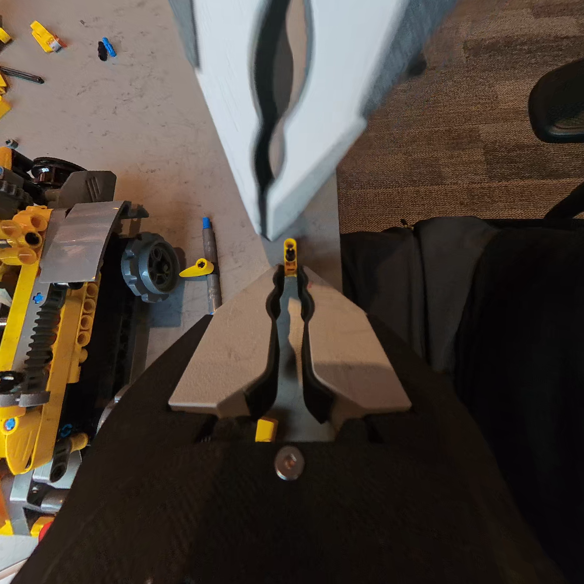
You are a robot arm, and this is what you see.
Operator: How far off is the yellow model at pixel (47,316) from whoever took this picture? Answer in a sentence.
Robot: Relative to the camera, the yellow model at pixel (47,316) sits at a depth of 0.105 metres.
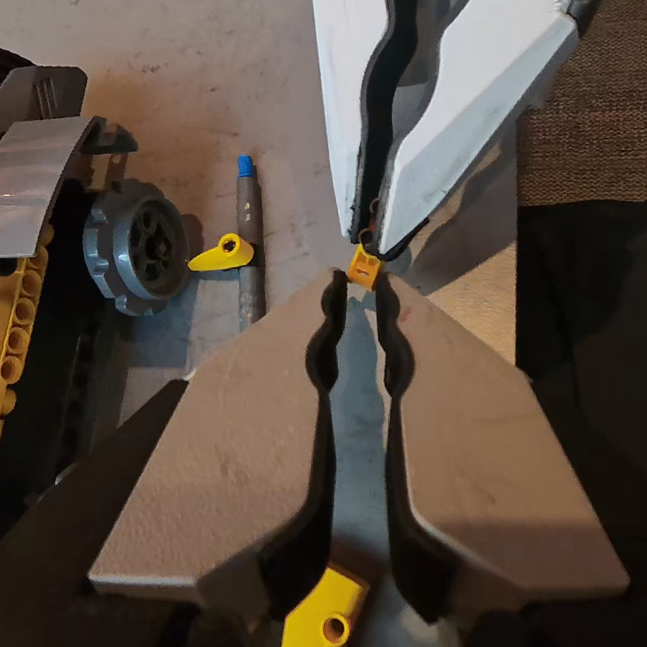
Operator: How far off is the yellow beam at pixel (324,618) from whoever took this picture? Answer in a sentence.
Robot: Relative to the camera, the yellow beam at pixel (324,618) sits at a depth of 0.136 metres.
